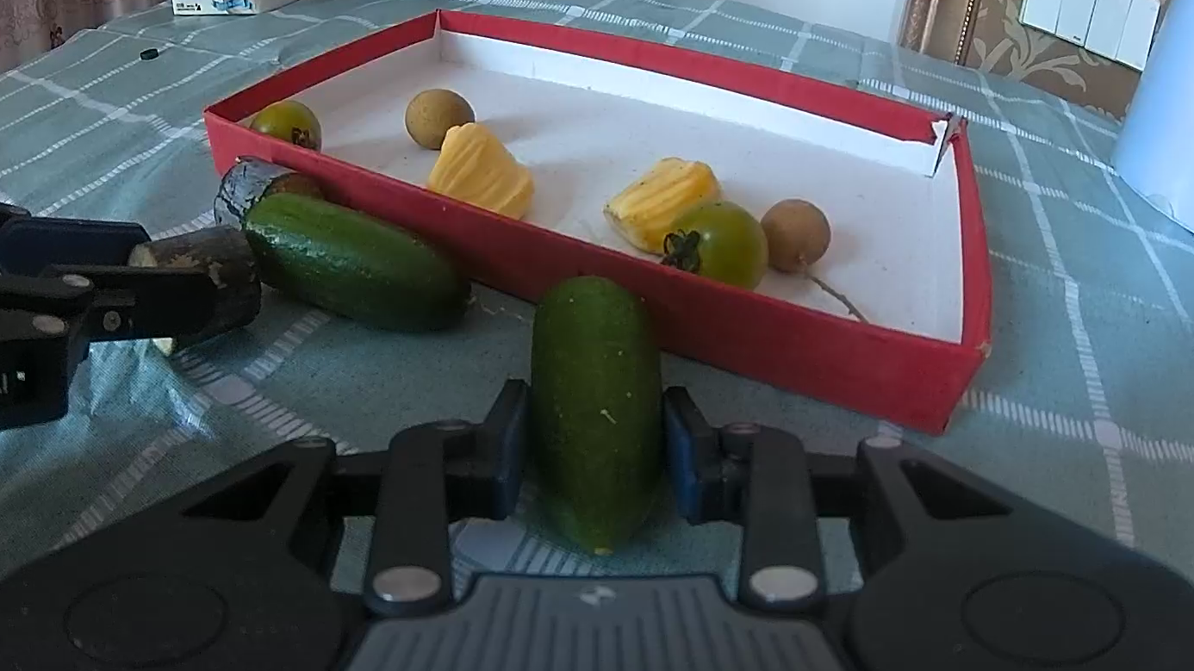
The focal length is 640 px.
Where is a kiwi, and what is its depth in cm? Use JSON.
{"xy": [434, 111], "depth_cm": 27.6}
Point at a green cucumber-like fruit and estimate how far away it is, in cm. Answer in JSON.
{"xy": [338, 259], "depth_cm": 18.2}
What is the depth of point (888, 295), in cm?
22.3
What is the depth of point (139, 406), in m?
0.15
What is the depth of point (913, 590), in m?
0.05
